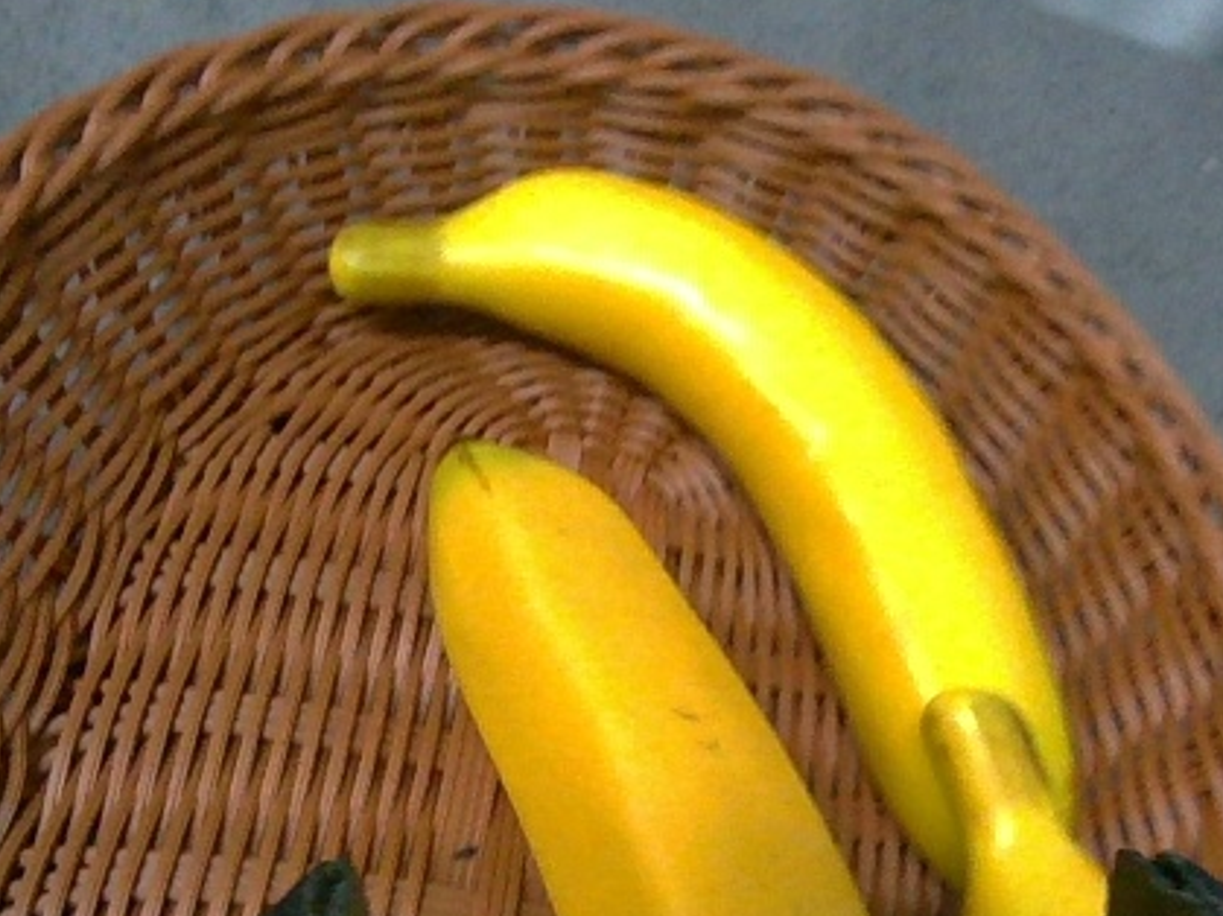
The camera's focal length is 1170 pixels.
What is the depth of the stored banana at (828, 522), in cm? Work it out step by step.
Physical size ≈ 16.2 cm
Edges: (490, 196), (1070, 755)
Size in pixels = √((1070 - 490)² + (755 - 196)²) = 806 px
Distance = focal length × physical size / size in pixels = 1170 × 16.2 / 806 = 23.5 cm
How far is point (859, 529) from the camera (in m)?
0.224
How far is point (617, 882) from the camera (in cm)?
15.6
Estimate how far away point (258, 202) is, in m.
0.234
